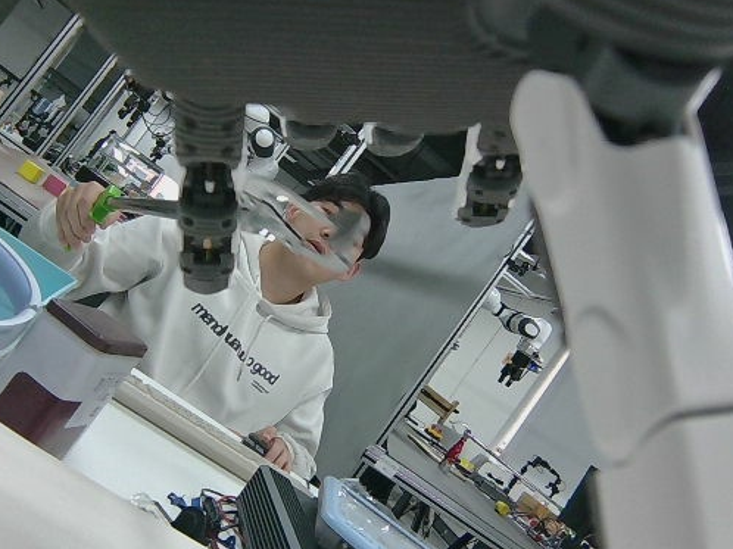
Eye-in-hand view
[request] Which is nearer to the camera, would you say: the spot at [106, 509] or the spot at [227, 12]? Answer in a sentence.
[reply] That's the spot at [227, 12].
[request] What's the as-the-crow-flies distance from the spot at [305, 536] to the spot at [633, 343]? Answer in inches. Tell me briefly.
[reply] Close to 24.5 inches.
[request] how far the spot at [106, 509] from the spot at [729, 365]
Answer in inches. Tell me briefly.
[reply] About 14.7 inches, straight-line.
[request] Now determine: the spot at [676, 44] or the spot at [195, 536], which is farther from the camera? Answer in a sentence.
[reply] It's the spot at [195, 536].
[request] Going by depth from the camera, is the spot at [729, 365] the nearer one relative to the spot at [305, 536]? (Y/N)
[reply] Y.
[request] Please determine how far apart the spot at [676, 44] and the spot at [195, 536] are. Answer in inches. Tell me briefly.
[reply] About 24.4 inches apart.
